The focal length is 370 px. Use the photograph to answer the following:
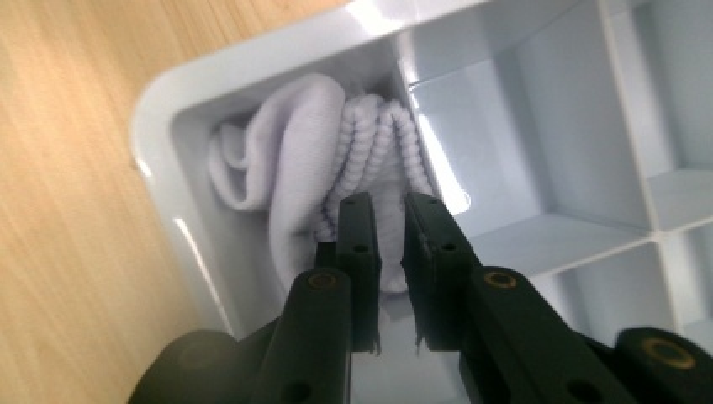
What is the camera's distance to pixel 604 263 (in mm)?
149

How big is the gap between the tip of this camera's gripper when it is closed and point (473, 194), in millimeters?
72

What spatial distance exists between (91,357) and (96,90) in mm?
126

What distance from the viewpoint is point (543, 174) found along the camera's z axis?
0.166m

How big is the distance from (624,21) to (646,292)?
0.116 meters

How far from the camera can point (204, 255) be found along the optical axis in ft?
0.293

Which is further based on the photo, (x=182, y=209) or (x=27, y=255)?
(x=27, y=255)

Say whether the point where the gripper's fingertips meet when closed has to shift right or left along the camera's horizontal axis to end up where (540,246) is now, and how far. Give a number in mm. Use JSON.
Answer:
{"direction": "right", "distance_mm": 61}

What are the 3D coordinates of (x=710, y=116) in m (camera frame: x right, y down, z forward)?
(0.146, -0.035, 0.150)

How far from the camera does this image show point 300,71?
0.292 feet

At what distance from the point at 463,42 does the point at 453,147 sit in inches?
2.28

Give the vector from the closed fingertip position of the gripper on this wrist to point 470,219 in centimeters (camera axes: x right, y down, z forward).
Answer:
(4.4, 0.2, 5.7)

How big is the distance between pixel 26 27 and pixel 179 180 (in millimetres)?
140

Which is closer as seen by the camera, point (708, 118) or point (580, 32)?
point (580, 32)

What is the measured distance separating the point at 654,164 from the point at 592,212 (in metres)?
0.054

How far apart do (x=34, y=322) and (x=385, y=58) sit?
0.661ft

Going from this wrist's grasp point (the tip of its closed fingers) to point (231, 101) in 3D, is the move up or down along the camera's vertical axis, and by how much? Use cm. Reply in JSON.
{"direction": "up", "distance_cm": 3.1}

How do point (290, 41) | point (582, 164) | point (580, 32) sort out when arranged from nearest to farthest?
point (290, 41) → point (580, 32) → point (582, 164)

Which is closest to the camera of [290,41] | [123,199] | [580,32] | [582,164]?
[290,41]

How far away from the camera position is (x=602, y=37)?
0.376 ft

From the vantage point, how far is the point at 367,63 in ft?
0.333

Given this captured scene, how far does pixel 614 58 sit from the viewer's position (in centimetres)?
11.4

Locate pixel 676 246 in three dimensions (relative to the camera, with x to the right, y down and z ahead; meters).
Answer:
(0.152, 0.021, 0.172)

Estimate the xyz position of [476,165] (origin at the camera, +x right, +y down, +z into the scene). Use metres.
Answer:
(0.055, -0.016, 0.166)

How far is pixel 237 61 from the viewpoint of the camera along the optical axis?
81mm

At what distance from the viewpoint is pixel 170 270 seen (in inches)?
6.71
